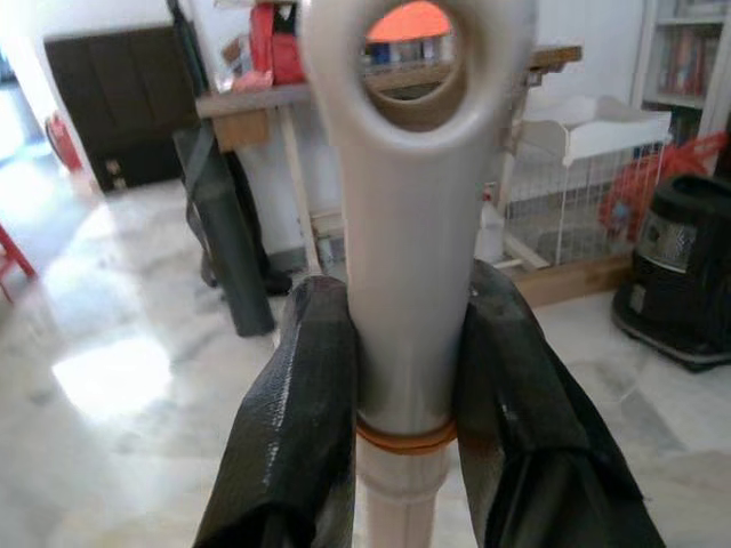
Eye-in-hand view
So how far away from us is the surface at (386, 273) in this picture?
Looks like 2.8 inches.
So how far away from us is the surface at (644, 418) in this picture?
Looks like 38.3 inches.
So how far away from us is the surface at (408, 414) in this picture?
Looks like 3.4 inches.
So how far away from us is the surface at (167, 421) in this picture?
Looks like 44.0 inches.
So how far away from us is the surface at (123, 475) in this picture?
Looks like 39.2 inches.
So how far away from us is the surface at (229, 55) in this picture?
Looks like 50.8 inches.
